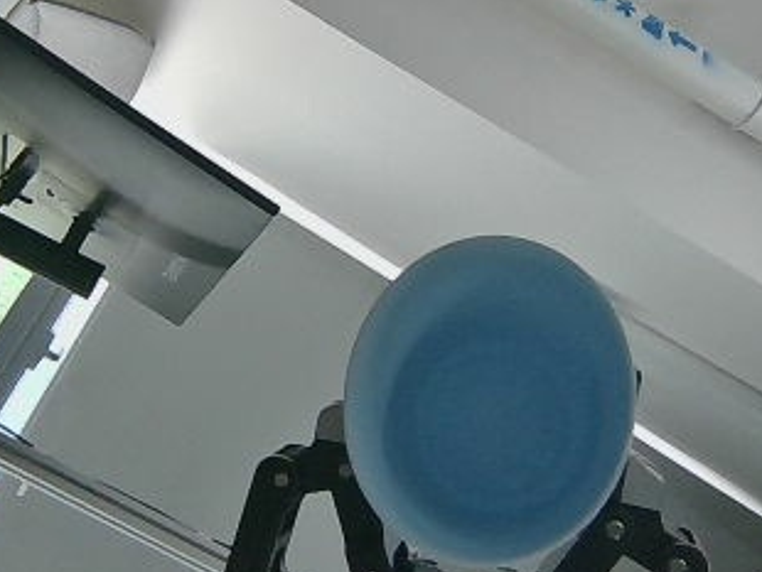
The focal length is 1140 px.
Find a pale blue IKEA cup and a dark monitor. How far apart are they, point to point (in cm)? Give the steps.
Pale blue IKEA cup: pixel (487, 396), depth ≈ 30.2 cm
Dark monitor: pixel (104, 182), depth ≈ 112.0 cm
Difference in the image plane ≈ 29.2 cm
Depth difference = 112.0 - 30.2 = 81.8 cm
Distance = √(difference in the image plane² + depth difference²) = √(29.2² + 81.8²) = 86.9 cm
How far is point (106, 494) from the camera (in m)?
1.318
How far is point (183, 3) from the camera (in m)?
2.468
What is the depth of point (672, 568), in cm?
32.7
